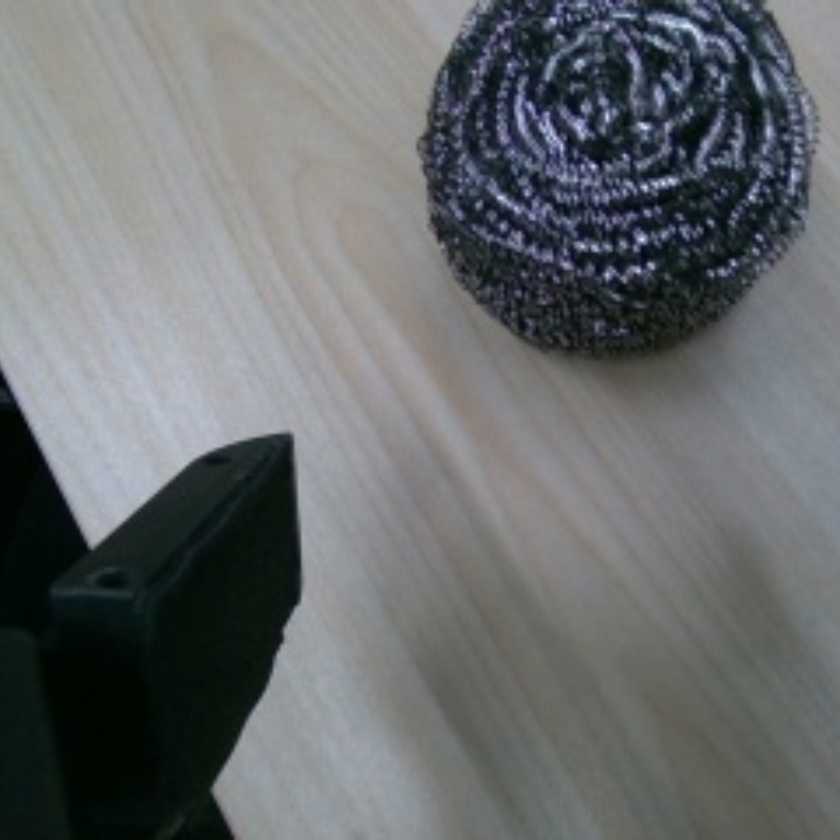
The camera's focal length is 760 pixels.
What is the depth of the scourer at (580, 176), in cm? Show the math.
Actual size ≈ 5.5 cm
Endpoints: (425, 176), (806, 176)
Apparent size = 806 − 425 = 381 px
Depth = focal length × actual size / apparent size = 760 × 5.5 / 381 = 11.0 cm
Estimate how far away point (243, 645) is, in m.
0.078
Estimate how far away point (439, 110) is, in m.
0.114
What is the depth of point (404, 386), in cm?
13.8
